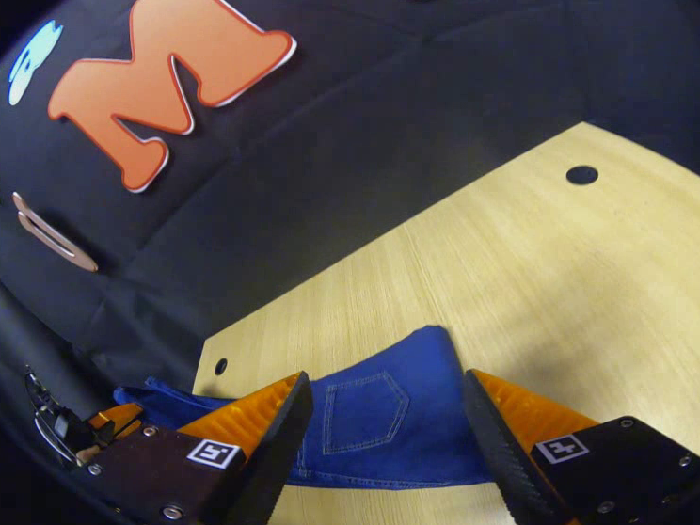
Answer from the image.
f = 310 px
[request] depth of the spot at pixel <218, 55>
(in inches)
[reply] approx. 11.1 in
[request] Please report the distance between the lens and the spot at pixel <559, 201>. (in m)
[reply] approx. 0.351 m
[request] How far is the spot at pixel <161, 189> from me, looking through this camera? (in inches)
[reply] approx. 16.8 in
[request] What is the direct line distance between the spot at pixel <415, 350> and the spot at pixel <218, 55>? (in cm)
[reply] approx. 49.6 cm
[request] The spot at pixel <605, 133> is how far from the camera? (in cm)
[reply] approx. 34.2 cm
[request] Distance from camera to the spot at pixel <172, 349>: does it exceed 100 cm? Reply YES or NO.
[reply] NO
